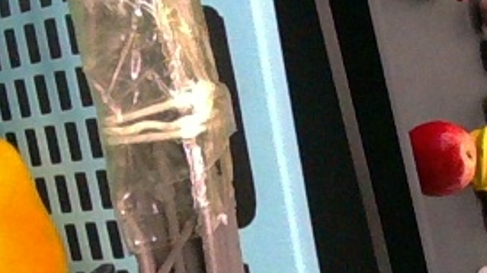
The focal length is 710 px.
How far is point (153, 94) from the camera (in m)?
0.101
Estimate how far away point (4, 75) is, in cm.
39.3
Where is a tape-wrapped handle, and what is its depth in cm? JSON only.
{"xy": [134, 71], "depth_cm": 10.0}
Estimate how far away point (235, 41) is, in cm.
34.1
